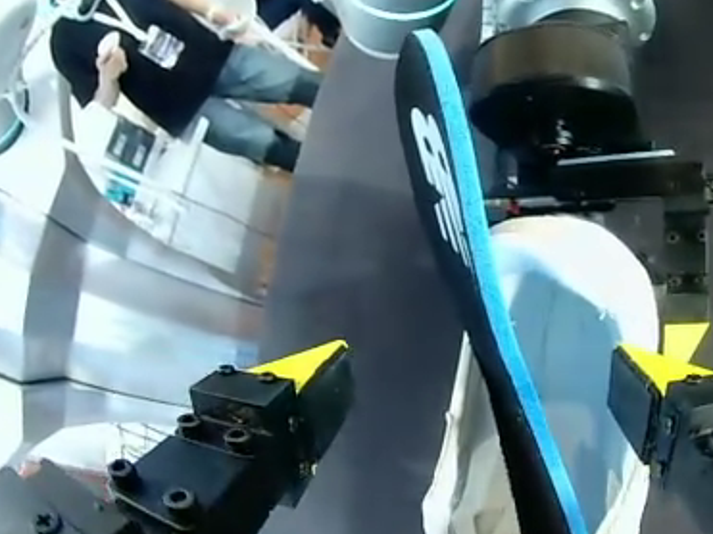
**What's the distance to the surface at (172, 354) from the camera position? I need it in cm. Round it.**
About 63 cm.

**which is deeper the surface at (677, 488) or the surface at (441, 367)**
The surface at (441, 367).

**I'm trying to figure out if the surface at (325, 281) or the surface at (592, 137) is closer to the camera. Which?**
The surface at (592, 137).

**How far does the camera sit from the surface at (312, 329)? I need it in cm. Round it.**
About 38 cm.

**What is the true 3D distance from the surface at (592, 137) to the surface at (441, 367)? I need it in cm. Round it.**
About 18 cm.

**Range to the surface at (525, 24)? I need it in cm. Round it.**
About 18 cm.

